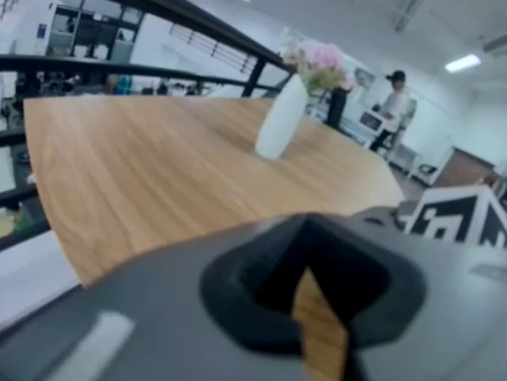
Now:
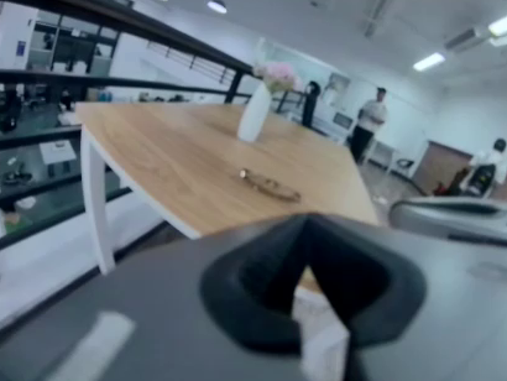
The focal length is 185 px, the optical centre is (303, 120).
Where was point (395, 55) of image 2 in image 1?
[426, 53]
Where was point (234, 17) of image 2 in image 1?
[258, 6]
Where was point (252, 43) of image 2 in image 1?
[276, 33]
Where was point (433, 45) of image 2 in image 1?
[469, 46]
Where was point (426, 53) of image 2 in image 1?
[460, 54]
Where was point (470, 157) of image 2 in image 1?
[494, 166]
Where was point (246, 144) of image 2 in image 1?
[267, 163]
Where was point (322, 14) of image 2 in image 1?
[350, 5]
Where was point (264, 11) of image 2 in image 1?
[289, 0]
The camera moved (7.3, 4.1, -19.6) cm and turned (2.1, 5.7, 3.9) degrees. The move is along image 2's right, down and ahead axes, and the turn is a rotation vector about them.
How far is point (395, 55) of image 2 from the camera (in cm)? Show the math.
Match in image 1: (426, 53)
Lens distortion: too large to triangulate
Depth ≈ 492.9 cm
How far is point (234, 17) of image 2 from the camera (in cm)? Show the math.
Match in image 1: (258, 6)
Lens distortion: too large to triangulate
Depth ≈ 484.4 cm
